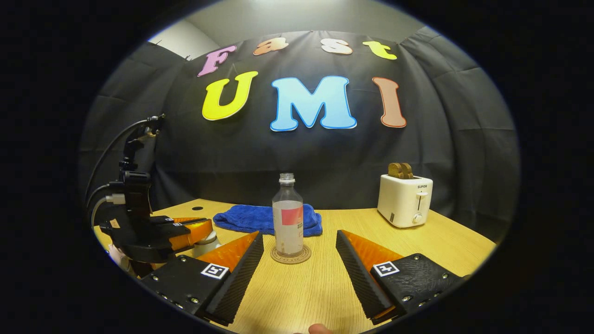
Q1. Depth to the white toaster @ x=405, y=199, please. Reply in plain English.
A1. From the viewpoint of this photo, the white toaster @ x=405, y=199 is 300mm away.

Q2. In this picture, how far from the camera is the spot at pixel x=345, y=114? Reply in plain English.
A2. Measured from the camera, the spot at pixel x=345, y=114 is 531mm away.

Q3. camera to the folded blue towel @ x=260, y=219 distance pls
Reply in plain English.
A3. The estimated depth of the folded blue towel @ x=260, y=219 from the camera is 413mm.

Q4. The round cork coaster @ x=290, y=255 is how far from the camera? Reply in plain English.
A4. The estimated depth of the round cork coaster @ x=290, y=255 from the camera is 253mm.

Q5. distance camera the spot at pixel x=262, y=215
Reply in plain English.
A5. In this image, the depth of the spot at pixel x=262, y=215 is roughly 430mm.

